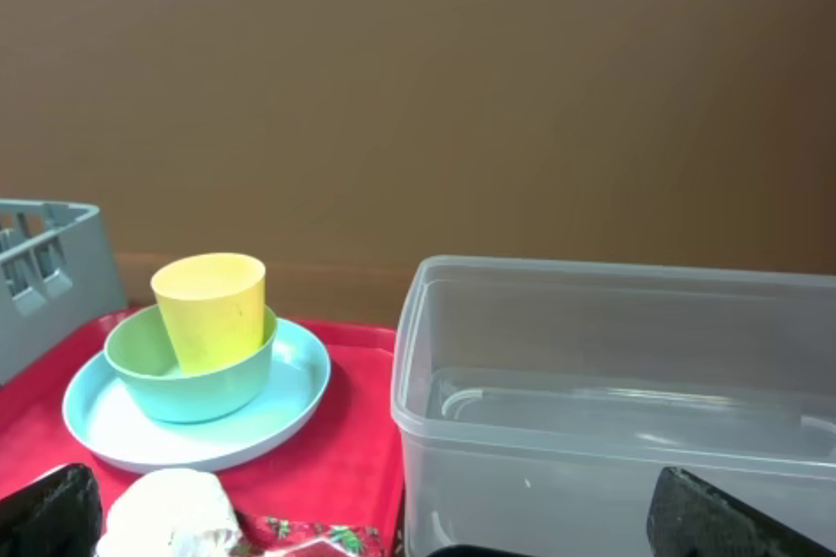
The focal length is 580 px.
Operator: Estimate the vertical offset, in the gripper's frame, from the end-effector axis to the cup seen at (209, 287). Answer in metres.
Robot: down 0.093 m
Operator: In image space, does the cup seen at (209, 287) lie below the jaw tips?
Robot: nope
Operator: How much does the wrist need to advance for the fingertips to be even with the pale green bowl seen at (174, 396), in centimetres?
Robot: approx. 22.6 cm
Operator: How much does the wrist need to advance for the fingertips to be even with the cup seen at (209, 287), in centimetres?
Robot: approx. 28.0 cm
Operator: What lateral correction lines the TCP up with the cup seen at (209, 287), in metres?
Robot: left 0.114 m
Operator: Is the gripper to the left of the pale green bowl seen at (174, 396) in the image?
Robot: nope
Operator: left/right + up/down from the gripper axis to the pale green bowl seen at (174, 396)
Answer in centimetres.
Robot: left 12.8 cm; down 14.5 cm
